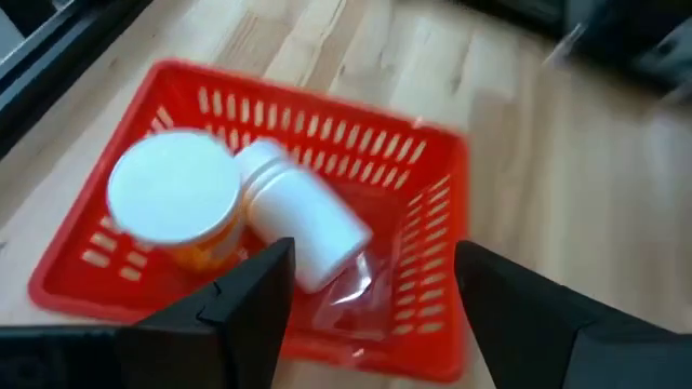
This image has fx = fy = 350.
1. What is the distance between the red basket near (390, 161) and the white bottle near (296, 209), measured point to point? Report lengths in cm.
approximately 6.2 cm
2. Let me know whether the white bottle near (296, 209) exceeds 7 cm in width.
no
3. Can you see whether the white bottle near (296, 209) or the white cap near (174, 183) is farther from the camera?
the white bottle
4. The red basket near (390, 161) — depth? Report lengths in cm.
approximately 19.0 cm
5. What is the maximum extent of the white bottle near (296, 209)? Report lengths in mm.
approximately 74 mm
